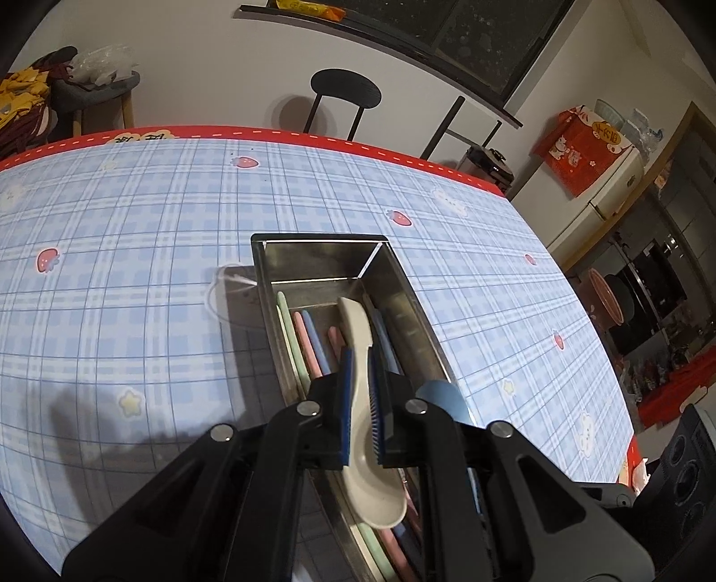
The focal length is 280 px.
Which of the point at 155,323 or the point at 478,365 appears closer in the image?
the point at 155,323

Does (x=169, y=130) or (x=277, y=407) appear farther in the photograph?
(x=169, y=130)

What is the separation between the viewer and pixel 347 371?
0.339 feet

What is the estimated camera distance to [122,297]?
0.428 ft

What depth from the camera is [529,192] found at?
4.936 ft

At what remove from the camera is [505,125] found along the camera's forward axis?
1246mm

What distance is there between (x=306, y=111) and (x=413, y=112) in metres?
0.497

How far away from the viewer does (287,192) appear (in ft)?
0.827

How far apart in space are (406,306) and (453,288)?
10.9 cm

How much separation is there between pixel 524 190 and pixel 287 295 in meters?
1.911

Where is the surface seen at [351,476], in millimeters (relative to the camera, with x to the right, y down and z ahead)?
(-3, 86, 104)

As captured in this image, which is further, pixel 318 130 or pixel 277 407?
pixel 318 130

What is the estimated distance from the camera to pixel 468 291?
0.272m

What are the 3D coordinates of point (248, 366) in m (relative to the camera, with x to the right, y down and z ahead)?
(-0.063, 0.046, 0.147)

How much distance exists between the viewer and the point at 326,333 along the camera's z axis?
179 mm

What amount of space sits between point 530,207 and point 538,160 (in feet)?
1.246

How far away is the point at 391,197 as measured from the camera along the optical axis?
12.69 inches

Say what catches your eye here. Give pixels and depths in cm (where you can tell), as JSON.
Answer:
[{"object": "black round-backed chair", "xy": [345, 87], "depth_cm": 74.1}, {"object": "white refrigerator", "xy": [599, 196]}, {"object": "cream-white plastic spoon", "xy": [364, 429], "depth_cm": 11.7}]
